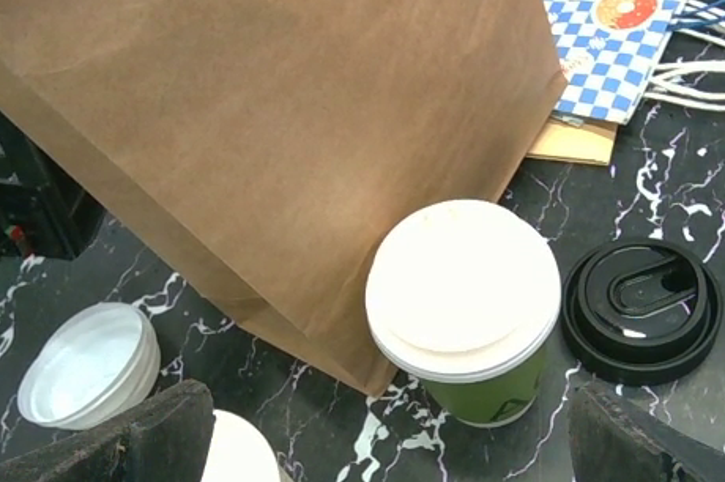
whats the distance gripper tips -> the black lid at pixel <642, 311> -> around 263 millimetres
